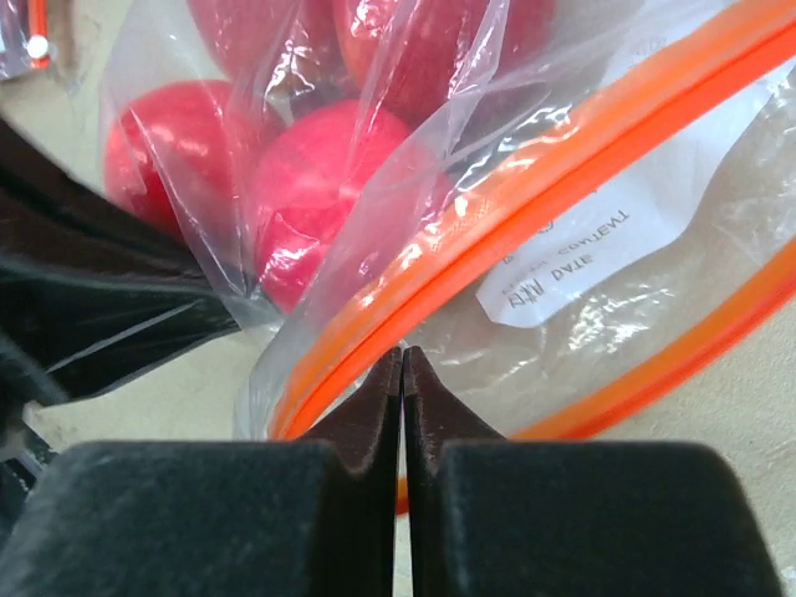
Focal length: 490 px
Q1. How far do the arm's fingertips sit from the bag @ (592,148)?
[A] 8 centimeters [B] 6 centimeters
A1. A

Q2. In the photo, does the red fruit @ (183,118) appear to the left of the hand?
[A] No [B] Yes
A2. B

Q3. What's the forward offset of the red fruit @ (183,118) from the fingertips along the tool axis?
[A] 27 centimeters [B] 15 centimeters [C] 9 centimeters
A3. C

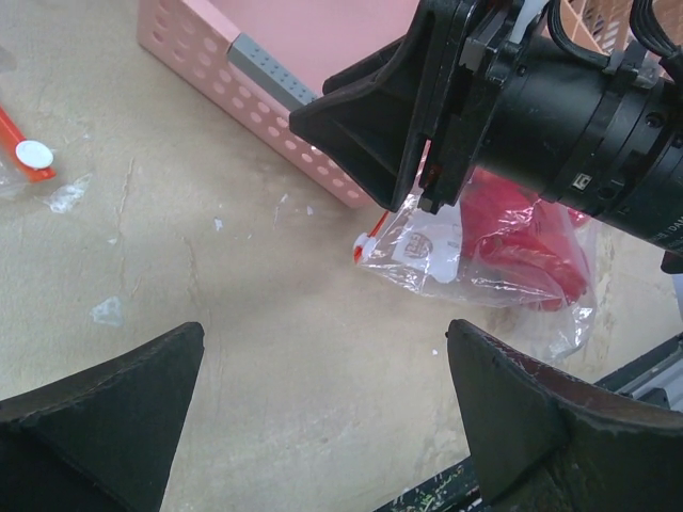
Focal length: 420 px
Q4. How far do the arm's fingertips sit from the pink basket @ (261,58)?
[A] 16 centimeters [B] 10 centimeters
A4. A

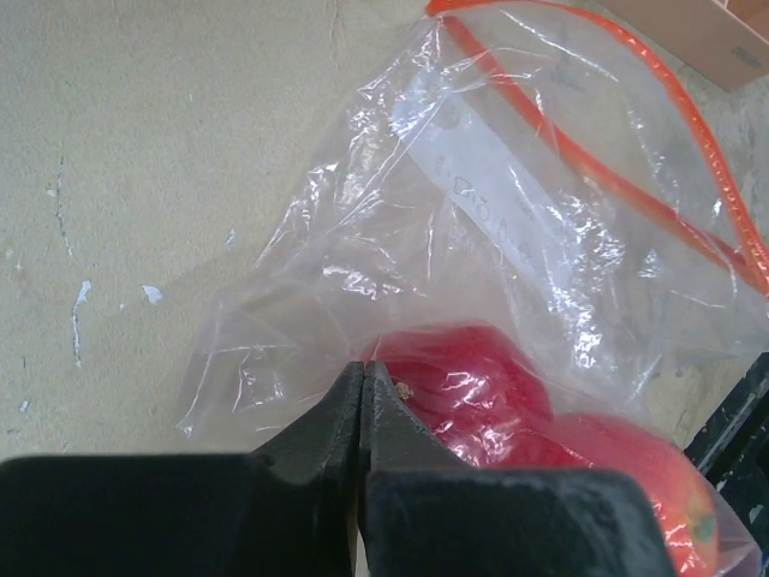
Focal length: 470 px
Q5. How far do the arm's fingertips sit from the bag @ (524,180)?
[A] 16 centimeters [B] 45 centimeters [C] 10 centimeters [D] 27 centimeters
A5. A

